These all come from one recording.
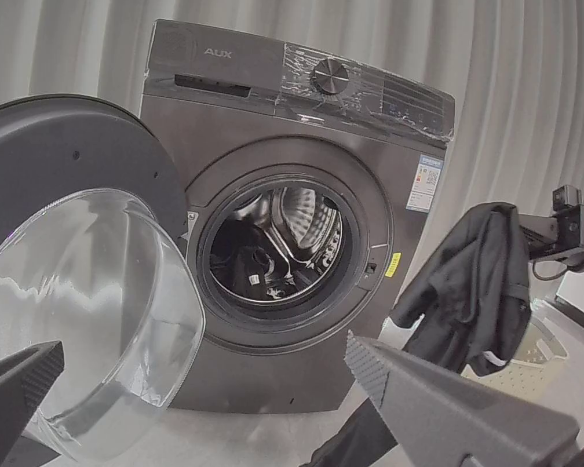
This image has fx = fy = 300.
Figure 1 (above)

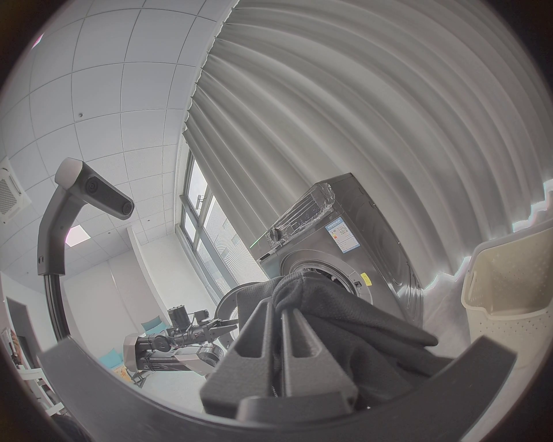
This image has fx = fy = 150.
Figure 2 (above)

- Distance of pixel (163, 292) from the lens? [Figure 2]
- about 285.8 centimetres
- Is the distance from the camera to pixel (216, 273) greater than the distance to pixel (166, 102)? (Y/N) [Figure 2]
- Y
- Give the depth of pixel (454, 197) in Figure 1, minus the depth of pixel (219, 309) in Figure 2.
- 58.9 centimetres
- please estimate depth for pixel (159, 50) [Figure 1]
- about 36.3 centimetres
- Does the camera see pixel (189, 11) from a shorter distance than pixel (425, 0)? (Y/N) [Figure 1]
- Y
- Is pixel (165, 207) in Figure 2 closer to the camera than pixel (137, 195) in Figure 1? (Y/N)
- N
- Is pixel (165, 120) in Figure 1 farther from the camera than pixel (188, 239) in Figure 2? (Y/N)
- N
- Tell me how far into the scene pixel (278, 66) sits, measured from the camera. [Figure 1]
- about 43.0 centimetres
